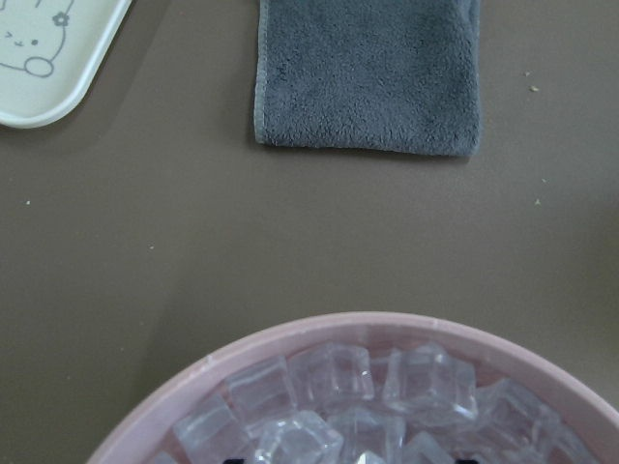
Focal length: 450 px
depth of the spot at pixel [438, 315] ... 9.1 inches
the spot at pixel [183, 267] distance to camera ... 9.4 inches
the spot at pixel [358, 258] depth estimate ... 9.4 inches
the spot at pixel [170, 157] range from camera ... 10.0 inches
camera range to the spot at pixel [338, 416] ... 6.4 inches
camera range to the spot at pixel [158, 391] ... 5.1 inches
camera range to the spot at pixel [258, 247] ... 9.5 inches
